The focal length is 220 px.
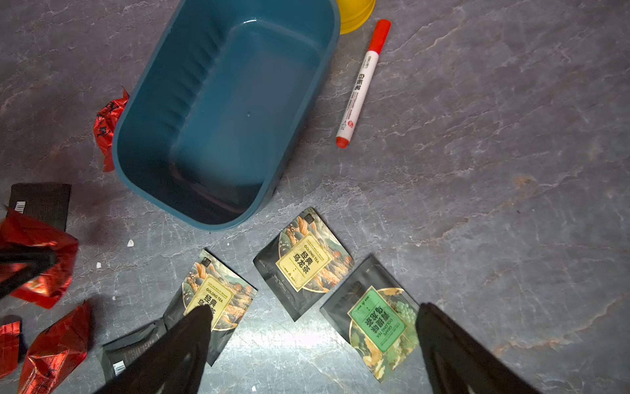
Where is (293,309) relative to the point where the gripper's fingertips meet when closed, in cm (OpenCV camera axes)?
(-1.9, 6.8, 14.7)

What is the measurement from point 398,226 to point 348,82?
166 mm

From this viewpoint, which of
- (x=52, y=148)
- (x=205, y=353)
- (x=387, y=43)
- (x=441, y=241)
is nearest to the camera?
(x=205, y=353)

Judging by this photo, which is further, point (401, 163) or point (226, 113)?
point (226, 113)

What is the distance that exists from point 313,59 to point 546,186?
11.23 inches

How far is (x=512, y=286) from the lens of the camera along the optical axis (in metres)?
0.225

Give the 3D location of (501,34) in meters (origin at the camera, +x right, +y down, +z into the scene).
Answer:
(0.218, -0.168, 0.252)

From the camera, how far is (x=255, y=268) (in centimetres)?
25.4

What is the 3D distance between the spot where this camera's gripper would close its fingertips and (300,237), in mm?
154

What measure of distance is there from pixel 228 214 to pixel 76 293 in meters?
0.220

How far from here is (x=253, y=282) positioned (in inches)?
9.96

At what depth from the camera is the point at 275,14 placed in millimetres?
264

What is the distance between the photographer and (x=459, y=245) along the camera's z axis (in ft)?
0.769

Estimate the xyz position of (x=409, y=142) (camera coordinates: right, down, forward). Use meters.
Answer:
(0.112, -0.053, 0.251)

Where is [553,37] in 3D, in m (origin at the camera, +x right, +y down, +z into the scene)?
(0.270, -0.161, 0.246)

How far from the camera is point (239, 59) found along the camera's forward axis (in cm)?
27.9

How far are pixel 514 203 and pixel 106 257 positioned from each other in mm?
476

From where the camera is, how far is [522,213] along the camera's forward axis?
0.757 feet

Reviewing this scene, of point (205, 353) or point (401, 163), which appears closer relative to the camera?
point (205, 353)

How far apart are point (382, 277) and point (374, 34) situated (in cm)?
25.4

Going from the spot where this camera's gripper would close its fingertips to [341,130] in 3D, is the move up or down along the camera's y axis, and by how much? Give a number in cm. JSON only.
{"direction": "up", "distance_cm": 11.5}

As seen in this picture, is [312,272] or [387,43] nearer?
[312,272]

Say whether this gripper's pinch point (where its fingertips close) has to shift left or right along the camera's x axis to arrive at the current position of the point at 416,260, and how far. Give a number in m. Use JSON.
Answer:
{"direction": "right", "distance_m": 0.113}

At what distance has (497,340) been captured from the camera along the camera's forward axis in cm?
22.1

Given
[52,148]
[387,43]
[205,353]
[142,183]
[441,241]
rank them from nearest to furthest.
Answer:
[205,353] < [142,183] < [441,241] < [387,43] < [52,148]

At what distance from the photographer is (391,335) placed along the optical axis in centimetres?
22.7

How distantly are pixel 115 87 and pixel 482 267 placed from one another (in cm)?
49.4
